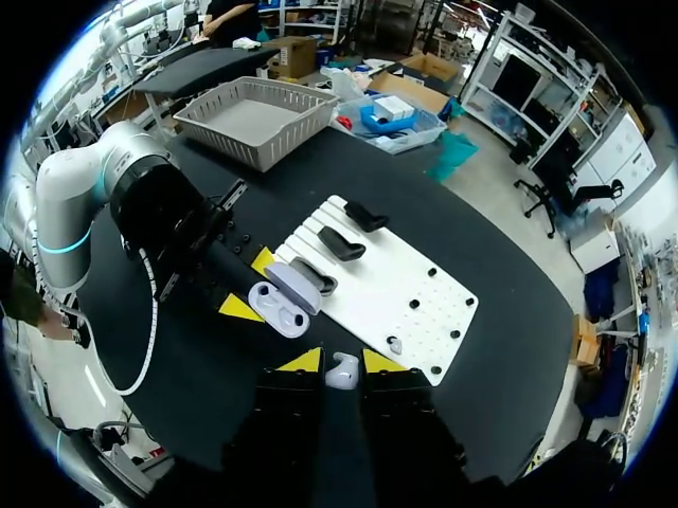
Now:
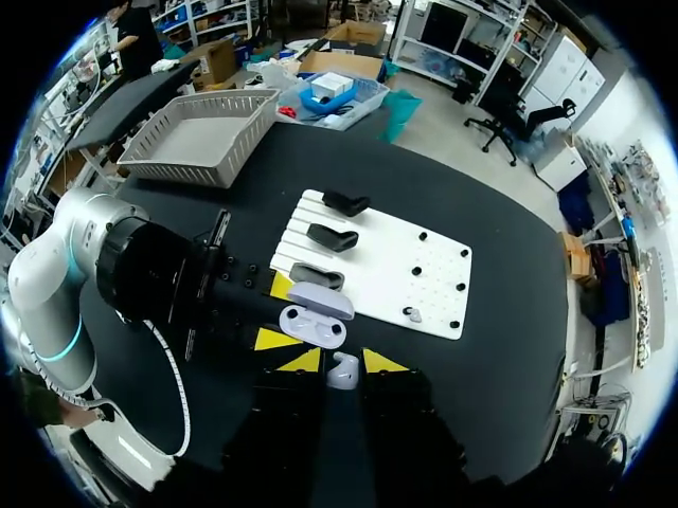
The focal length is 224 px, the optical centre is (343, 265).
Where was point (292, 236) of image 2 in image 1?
[305, 233]
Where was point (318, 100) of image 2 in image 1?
[376, 118]
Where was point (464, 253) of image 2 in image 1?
[469, 302]
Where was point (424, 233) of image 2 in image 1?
[434, 269]
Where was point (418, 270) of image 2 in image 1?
[416, 304]
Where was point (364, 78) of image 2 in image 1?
[426, 111]
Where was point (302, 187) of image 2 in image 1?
[331, 192]
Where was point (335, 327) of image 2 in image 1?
[298, 317]
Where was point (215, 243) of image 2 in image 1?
[224, 207]
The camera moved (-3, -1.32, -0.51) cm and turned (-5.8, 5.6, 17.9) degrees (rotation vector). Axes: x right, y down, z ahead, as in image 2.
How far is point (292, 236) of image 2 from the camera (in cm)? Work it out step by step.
Match in image 1: (305, 233)
Lens distortion: small
Corrected for the turn = (305, 233) rotated by (5.8, -5.6, -17.9) degrees = (269, 226)
Disparity in x = 269 - 292 = -23 px
Pixels from centre = 269 - 343 = -74 px
Depth = (focal length × move right - pixels from centre × move ahead) / disparity = (224 × (-3) - (-74) × (-0.51)) / (-23) = (-672 - 37.74) / (-23) = -709.74 / (-23) = 30.9 cm
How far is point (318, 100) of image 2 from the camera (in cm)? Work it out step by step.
Match in image 1: (376, 118)
Lens distortion: too large to triangulate
Depth by eye ≈ 57.7 cm
